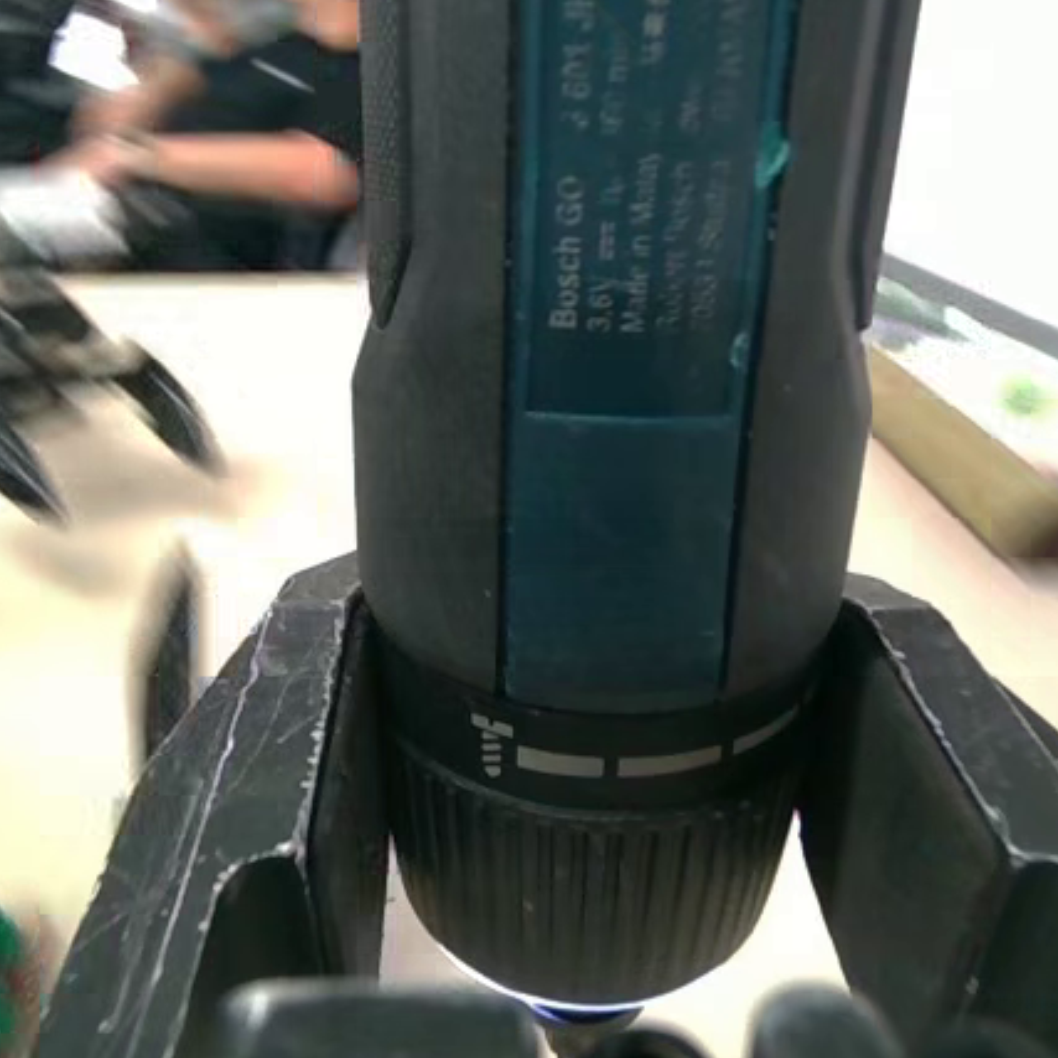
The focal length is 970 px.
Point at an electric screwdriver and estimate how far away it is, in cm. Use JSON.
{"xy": [640, 83], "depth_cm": 5.5}
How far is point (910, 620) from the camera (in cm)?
7.3
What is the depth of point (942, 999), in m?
0.06
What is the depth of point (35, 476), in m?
0.36
